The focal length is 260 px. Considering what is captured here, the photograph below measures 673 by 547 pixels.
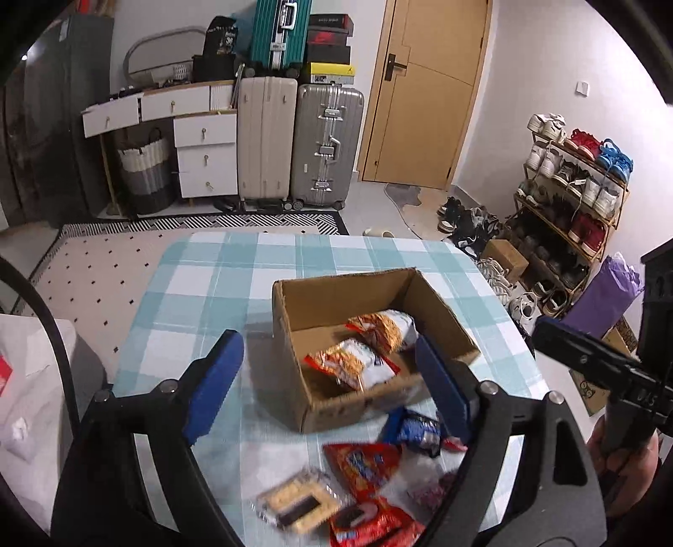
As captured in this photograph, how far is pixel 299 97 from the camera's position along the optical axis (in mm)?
1270

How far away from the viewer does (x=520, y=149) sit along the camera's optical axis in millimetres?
1646

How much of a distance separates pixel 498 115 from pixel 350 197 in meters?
1.75

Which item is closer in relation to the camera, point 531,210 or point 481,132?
point 531,210

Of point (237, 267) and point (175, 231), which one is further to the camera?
point (175, 231)

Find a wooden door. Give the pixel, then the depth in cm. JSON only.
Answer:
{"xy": [425, 93], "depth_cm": 182.9}

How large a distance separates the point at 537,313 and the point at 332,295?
1.72 m

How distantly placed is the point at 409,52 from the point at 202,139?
5.898 feet

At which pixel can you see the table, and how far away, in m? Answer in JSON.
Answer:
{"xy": [210, 269], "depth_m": 0.508}

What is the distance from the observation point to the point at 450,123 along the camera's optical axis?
2.06 metres

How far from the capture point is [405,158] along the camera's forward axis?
7.337 ft

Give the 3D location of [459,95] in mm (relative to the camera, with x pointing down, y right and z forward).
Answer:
(-1632, 1252, 1863)

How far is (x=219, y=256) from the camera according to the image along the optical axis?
1.777 feet

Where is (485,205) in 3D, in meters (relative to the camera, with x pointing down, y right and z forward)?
(-0.591, 1.543, 2.195)

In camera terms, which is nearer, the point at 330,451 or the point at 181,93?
the point at 330,451

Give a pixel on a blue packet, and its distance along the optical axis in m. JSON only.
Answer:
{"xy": [414, 427], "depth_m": 0.287}

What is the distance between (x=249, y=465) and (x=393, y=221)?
1800mm

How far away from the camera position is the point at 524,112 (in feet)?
4.89

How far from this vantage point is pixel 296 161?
1.53m

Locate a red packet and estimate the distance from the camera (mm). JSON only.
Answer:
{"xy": [364, 463], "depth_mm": 236}

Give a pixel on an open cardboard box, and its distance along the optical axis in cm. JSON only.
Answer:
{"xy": [446, 314], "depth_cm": 34.3}

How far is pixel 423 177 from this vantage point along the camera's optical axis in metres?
2.41

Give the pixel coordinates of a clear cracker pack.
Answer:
(297, 501)
